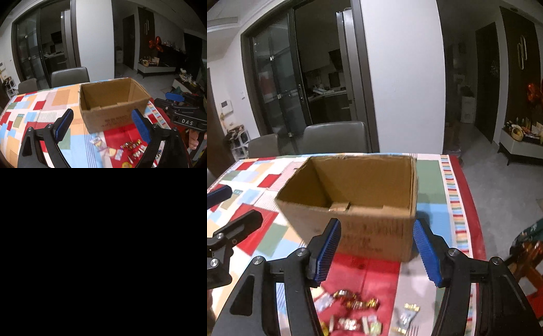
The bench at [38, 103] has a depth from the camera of 17.5 in.
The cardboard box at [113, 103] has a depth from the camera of 16.1 in.
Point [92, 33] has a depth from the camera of 41.1 in.
